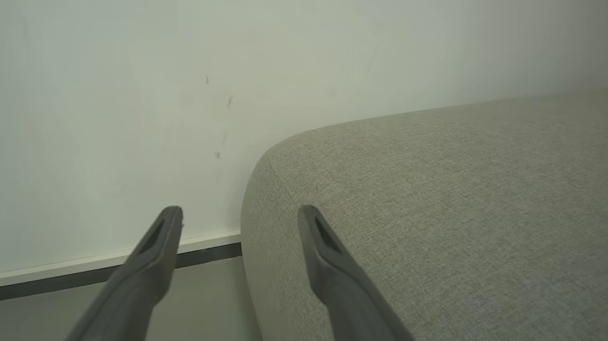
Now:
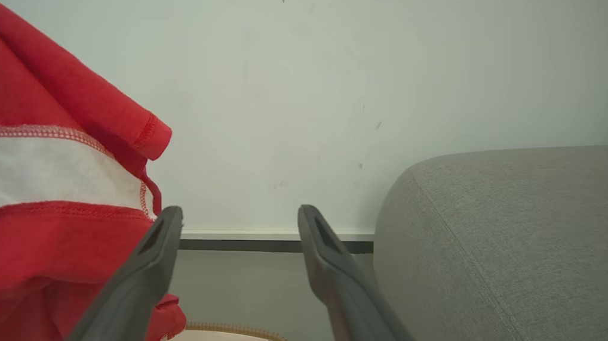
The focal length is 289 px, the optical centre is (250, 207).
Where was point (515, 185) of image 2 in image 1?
[388, 161]
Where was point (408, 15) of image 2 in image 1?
out of view
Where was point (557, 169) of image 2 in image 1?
[429, 135]
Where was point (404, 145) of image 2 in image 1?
[261, 125]
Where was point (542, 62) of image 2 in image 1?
[391, 20]
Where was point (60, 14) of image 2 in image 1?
out of view
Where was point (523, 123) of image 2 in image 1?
[379, 92]
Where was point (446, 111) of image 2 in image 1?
[301, 80]
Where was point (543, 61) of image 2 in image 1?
[393, 19]
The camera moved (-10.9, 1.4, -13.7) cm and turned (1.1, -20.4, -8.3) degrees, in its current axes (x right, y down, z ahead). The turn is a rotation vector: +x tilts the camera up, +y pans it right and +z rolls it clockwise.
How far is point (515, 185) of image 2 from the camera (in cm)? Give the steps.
Same point in image 1: (388, 161)
Lens distortion: too large to triangulate
Depth ≈ 33.8 cm
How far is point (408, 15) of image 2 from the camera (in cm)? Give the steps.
Same point in image 1: out of view, so can't triangulate
Depth ≈ 47.4 cm
